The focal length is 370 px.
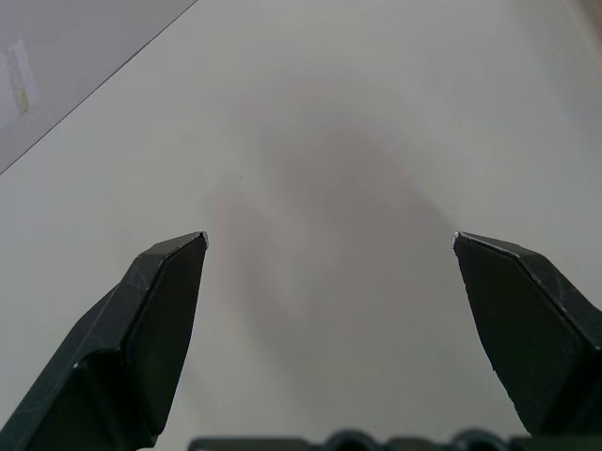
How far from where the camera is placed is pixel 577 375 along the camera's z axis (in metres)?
0.060

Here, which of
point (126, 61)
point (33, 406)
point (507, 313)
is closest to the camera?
point (33, 406)

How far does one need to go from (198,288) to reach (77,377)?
0.130ft

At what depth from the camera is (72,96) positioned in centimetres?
22.8

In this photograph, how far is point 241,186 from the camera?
169mm

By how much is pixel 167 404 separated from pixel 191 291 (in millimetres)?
25

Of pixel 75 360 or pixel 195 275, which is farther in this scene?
pixel 195 275

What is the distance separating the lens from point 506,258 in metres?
0.078

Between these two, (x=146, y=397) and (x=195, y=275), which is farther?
(x=195, y=275)

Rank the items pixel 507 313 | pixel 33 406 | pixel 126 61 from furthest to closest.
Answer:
pixel 126 61 → pixel 507 313 → pixel 33 406

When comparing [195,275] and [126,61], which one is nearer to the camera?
[195,275]

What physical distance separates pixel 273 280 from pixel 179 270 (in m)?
0.076

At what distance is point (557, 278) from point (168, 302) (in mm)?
75

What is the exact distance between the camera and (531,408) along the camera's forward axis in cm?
7.0

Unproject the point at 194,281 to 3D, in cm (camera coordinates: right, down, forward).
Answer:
(-2.6, 1.3, 9.1)

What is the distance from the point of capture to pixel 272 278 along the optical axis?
0.503ft

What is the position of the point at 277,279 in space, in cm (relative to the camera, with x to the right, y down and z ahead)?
(-1.0, 2.2, 15.3)

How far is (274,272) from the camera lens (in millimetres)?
154

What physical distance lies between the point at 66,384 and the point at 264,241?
10.7cm

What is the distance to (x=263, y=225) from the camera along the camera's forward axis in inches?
6.36

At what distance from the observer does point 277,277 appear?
0.153 meters

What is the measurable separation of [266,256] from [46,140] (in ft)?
0.604

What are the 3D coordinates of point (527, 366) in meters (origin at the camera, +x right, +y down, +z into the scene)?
(0.044, 0.027, 0.072)
